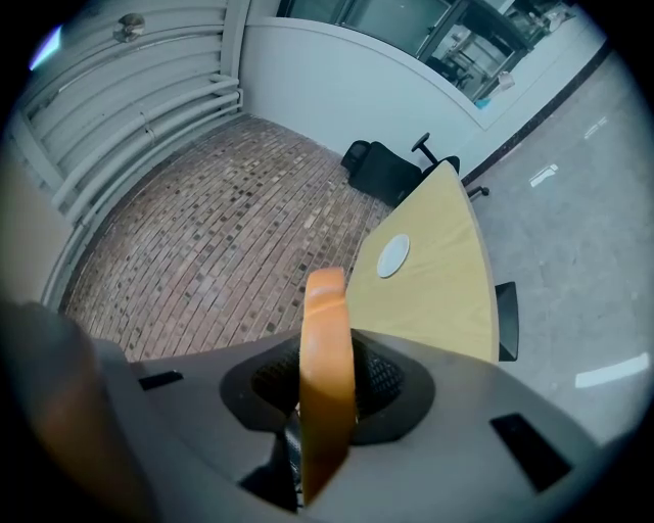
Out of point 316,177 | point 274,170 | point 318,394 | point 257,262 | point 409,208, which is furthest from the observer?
point 316,177

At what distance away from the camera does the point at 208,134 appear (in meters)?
1.072

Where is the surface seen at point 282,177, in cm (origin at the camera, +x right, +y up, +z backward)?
(-37.7, 65.4, -114.1)

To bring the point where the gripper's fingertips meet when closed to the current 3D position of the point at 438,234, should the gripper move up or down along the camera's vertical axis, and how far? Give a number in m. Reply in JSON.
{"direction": "up", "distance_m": 0.109}

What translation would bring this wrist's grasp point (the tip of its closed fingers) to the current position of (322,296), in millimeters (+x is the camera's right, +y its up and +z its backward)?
(3, 29, 12)

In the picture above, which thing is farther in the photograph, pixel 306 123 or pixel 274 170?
pixel 306 123

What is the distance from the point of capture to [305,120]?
1310 mm

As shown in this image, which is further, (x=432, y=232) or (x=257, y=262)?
(x=257, y=262)

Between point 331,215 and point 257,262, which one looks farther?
point 331,215

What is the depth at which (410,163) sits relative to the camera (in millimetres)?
1228

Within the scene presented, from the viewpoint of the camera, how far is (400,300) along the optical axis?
35.0 centimetres

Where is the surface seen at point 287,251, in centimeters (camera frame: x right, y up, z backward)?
(-25.6, 3.8, -93.3)

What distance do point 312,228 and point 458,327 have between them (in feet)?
3.203

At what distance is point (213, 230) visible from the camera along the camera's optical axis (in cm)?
81.7

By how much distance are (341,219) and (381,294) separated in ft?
2.756

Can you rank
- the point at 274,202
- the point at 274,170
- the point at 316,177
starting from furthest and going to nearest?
the point at 316,177 → the point at 274,170 → the point at 274,202

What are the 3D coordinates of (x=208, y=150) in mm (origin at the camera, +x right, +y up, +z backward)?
(-1074, 960, -1005)

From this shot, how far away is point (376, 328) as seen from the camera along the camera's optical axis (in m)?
0.380

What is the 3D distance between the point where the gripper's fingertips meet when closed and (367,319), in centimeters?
38.6

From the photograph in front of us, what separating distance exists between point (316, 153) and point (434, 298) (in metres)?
1.647

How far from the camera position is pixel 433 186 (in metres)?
0.426

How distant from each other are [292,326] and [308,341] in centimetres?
80.1

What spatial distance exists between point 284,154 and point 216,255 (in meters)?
1.088

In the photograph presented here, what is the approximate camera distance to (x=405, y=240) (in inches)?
17.40

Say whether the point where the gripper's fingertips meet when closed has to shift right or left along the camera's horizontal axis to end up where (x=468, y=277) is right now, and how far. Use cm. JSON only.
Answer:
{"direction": "right", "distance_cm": 23.7}

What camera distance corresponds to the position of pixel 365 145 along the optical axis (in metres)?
1.236

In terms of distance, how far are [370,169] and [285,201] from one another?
2.726ft
